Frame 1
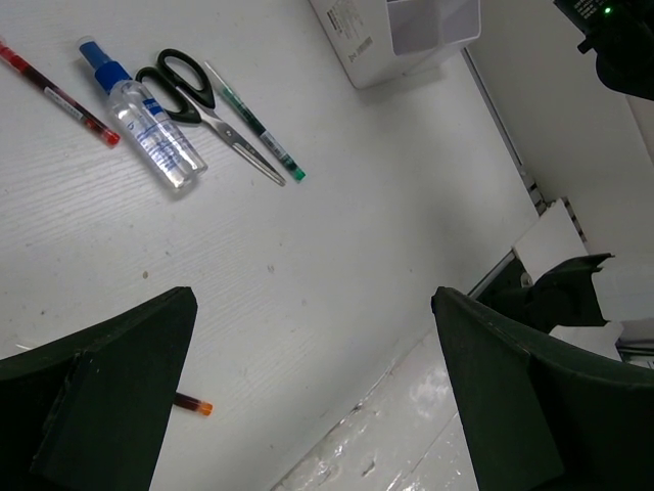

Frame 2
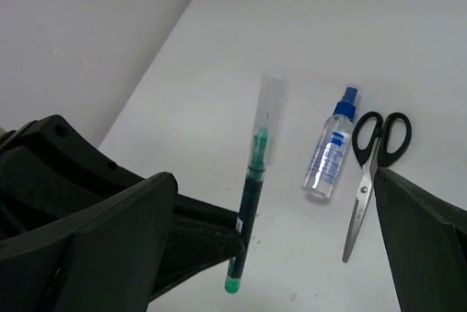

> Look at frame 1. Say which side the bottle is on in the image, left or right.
left
